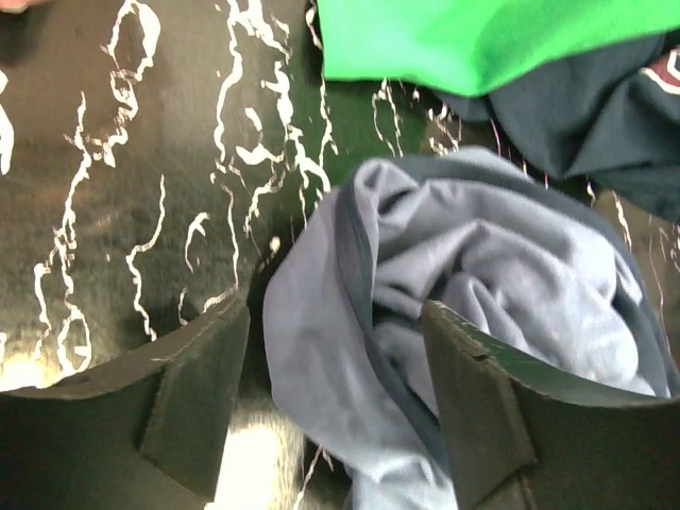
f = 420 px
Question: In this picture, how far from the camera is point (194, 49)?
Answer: 20.9 centimetres

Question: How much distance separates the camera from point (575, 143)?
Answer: 29.7 centimetres

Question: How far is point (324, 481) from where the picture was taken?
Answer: 20.0 centimetres

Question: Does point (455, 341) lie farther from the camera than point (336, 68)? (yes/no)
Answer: no

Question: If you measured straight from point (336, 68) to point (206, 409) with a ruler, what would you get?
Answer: 19.5 centimetres

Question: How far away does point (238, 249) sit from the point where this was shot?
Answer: 20.1 centimetres

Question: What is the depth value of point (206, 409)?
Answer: 10.6 centimetres

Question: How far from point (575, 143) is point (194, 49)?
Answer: 26.0 centimetres

